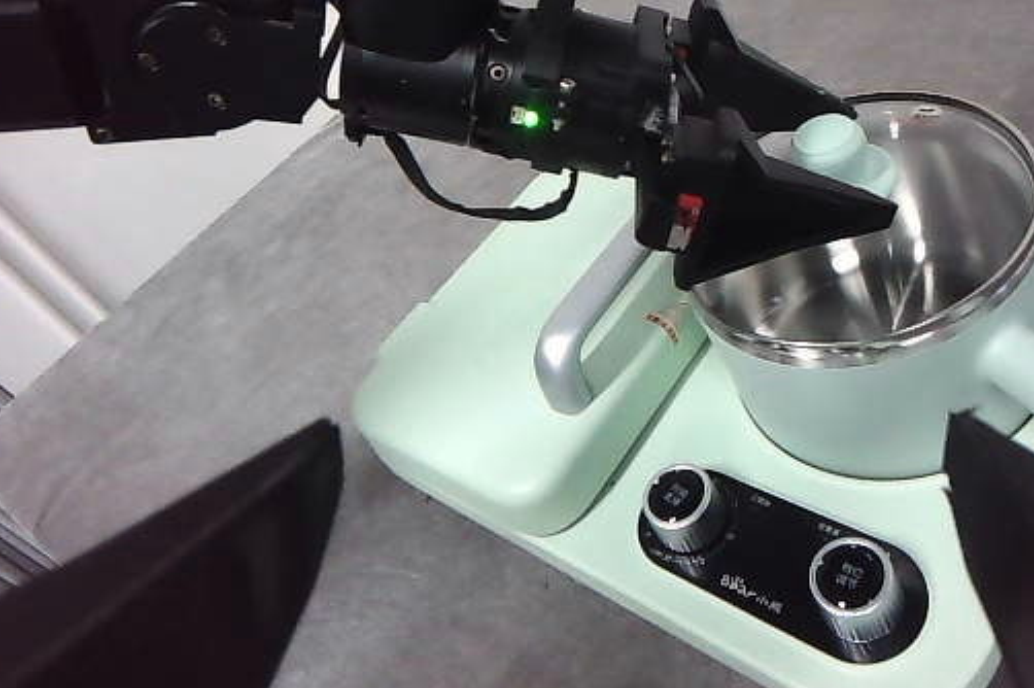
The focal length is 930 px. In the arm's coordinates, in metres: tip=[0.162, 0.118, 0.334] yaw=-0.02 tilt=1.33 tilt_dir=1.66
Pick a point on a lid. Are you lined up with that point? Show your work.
Lid: pixel (839, 303)
Going straight down, the gripper lands: below the picture
Offset right in the picture ~ 0.012 m
Offset up in the picture ~ 0.240 m
Picture right, in the arm's axes = (cos(yaw), sin(yaw)) = (cos(-0.02), sin(-0.02)) = (1.000, -0.020)
Picture up, in the arm's axes = (-sin(yaw), cos(yaw)) = (0.020, 1.000)
Move = offset right * picture right + offset up * picture up = 0.012 * (1.000, -0.020) + 0.240 * (0.020, 1.000) = (0.017, 0.240) m
Target = tip + move = (0.162, 0.118) + (0.017, 0.240) = (0.179, 0.358) m
Distance to move = sqrt(0.017**2 + 0.240**2) = 0.241 m
Lined up (within 0.02 m)? 0.241 >= 0.02, so no
